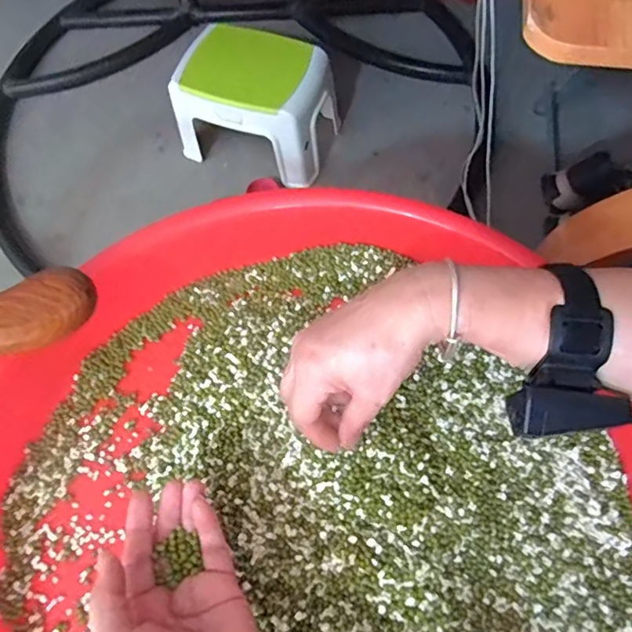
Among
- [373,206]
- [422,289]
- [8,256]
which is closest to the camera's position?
[422,289]

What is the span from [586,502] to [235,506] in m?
0.26

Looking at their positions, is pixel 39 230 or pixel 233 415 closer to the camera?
pixel 233 415

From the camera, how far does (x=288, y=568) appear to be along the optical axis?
36.4 centimetres

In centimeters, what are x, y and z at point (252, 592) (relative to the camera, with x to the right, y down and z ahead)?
(-4.3, 19.0, 35.7)

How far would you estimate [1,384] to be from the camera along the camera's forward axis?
1.387 ft

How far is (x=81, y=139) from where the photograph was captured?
3.765ft

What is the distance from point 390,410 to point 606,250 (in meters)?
0.29

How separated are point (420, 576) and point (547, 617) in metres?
0.09

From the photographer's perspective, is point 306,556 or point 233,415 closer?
point 306,556

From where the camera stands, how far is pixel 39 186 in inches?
43.64

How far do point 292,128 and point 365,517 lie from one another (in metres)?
0.81

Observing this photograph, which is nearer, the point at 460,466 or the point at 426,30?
the point at 460,466

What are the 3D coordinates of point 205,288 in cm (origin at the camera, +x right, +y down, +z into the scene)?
(-10.5, -2.6, 49.1)

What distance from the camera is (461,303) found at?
1.039ft

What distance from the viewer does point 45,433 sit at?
43.4cm

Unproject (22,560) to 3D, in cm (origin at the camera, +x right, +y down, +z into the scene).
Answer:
(-22.1, 18.4, 39.1)

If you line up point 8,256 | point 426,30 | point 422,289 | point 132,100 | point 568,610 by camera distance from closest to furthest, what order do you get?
point 422,289 → point 568,610 → point 8,256 → point 132,100 → point 426,30

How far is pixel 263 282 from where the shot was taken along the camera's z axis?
1.610 ft

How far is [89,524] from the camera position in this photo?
39.6 cm

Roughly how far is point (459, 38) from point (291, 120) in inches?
25.16

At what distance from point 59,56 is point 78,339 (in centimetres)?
117.2

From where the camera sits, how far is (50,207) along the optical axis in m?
1.09
